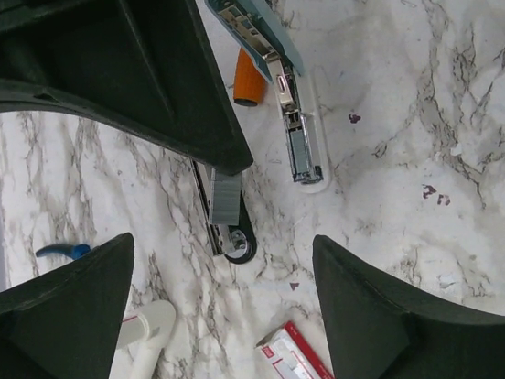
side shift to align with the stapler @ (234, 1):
right by 0.4 centimeters
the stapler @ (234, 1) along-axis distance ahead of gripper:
15.2 centimeters
